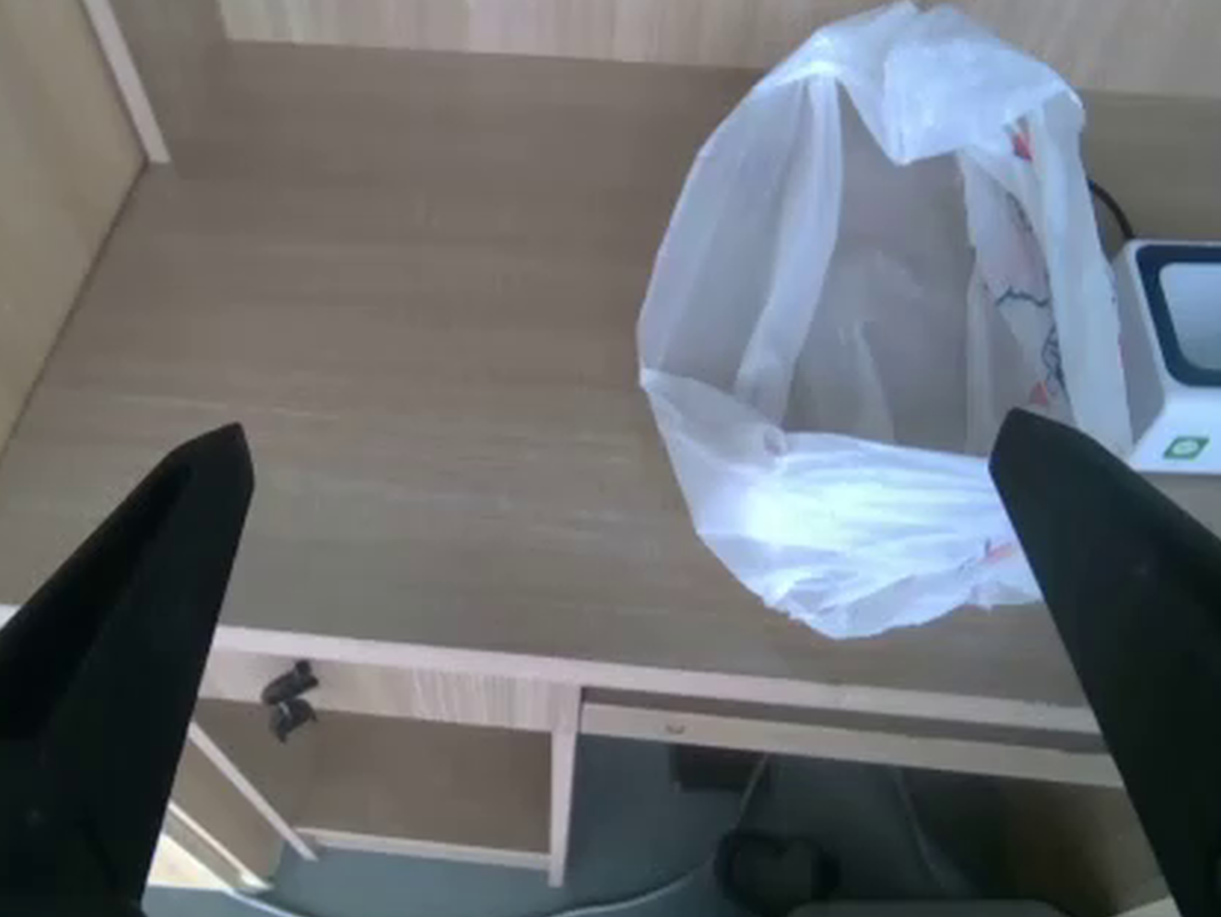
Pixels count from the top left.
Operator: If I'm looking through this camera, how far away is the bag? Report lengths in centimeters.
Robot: 55.0 cm
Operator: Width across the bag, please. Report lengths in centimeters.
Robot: 22.5 cm
